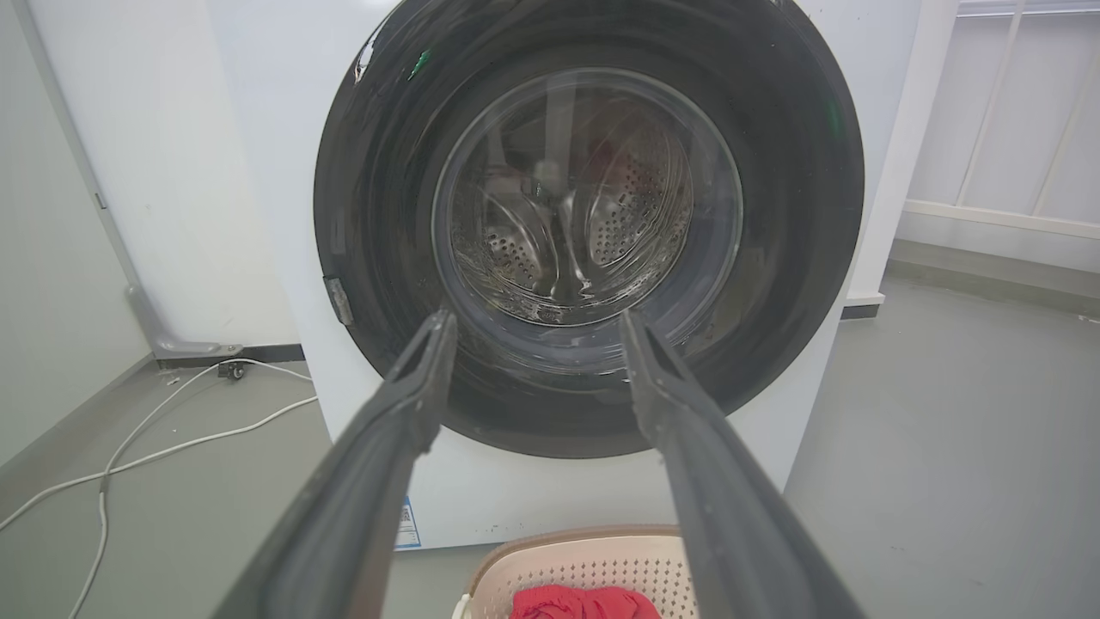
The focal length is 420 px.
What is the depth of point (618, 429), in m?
0.481
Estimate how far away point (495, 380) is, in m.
0.454
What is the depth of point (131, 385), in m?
1.070
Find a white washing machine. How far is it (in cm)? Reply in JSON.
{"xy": [540, 164], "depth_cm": 43.0}
